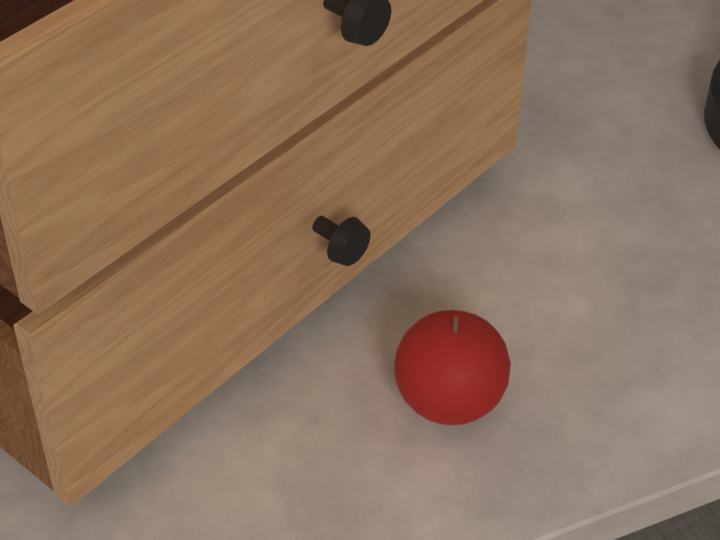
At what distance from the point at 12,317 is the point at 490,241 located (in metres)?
0.298

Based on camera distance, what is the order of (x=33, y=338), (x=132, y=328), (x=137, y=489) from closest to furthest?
(x=33, y=338), (x=132, y=328), (x=137, y=489)

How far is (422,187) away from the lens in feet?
2.865

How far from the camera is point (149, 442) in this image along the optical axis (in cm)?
77.1

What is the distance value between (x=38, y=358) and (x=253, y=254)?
0.471 ft

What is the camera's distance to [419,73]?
0.805 metres

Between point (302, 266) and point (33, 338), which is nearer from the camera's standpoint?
point (33, 338)

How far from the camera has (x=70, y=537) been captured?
29.63 inches

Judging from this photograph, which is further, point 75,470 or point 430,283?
point 430,283

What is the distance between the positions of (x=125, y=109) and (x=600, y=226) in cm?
40.6

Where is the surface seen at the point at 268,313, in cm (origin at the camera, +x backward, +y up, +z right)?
(-80.3, -2.4, -5.1)

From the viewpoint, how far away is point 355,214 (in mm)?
825

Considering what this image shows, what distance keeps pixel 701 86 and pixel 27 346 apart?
0.564m

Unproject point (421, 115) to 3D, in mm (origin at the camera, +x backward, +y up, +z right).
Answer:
(-829, 89, 36)

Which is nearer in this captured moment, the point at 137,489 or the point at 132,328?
the point at 132,328

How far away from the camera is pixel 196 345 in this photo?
29.95 inches

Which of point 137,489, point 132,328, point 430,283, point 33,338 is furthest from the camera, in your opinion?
point 430,283

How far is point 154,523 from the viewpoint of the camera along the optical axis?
2.491 ft

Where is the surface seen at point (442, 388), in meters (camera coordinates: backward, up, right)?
(-0.768, -0.063, 0.044)

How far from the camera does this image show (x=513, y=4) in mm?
850

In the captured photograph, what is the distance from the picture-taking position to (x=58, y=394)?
0.687m

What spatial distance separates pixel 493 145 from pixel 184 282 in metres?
0.276

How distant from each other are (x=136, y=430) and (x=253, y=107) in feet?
0.627
